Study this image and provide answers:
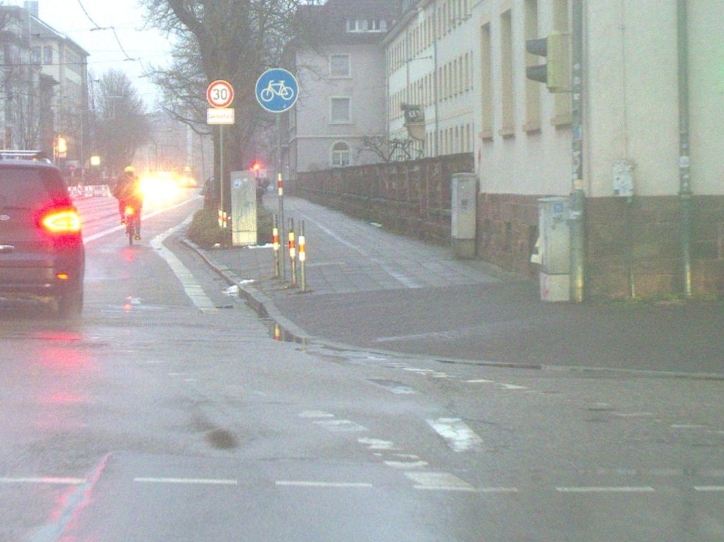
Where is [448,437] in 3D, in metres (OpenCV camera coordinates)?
(0.52, 0.99, 14.04)

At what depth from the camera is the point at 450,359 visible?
816 inches

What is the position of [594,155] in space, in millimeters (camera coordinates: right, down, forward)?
(2372, -1176, 24001)

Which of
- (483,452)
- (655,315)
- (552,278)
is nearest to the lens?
(483,452)

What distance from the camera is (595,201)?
23988 millimetres

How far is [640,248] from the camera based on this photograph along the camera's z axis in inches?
939

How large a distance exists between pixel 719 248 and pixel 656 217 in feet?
2.29

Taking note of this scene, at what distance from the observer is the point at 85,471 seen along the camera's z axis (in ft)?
39.9

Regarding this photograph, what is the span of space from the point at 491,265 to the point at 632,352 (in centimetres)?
1311

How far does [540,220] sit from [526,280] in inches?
45.0

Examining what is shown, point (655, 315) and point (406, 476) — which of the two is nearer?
point (406, 476)

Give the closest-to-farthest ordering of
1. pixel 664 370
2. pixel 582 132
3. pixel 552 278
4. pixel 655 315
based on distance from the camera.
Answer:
pixel 664 370 → pixel 655 315 → pixel 582 132 → pixel 552 278

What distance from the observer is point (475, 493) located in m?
11.7

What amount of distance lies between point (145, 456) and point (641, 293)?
38.5 ft

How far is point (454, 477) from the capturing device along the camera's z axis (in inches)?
487

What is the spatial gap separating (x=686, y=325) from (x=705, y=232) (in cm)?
182

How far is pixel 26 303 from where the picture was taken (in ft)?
79.7

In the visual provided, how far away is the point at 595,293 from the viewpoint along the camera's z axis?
24.1m

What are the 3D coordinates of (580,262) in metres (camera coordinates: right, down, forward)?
(2.27, -0.09, 24.49)

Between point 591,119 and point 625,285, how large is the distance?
215cm

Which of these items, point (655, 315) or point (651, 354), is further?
point (655, 315)

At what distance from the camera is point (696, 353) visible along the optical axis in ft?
65.9
